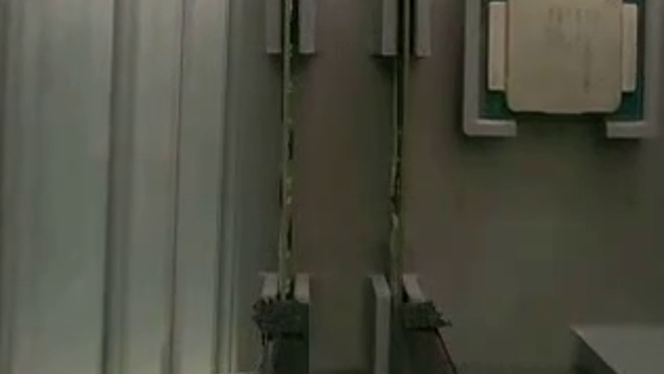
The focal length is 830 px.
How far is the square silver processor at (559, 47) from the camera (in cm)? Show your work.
Physical span ≈ 3.9 cm
Edges: (505, 47), (623, 47)
Span in the image = 623 − 505 = 118 px
Depth = focal length × physical span ÷ span in the image = 830 × 3.9 ÷ 118 = 27.4 cm
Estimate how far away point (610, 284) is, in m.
0.285
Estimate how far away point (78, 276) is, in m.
0.287
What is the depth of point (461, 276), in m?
0.282
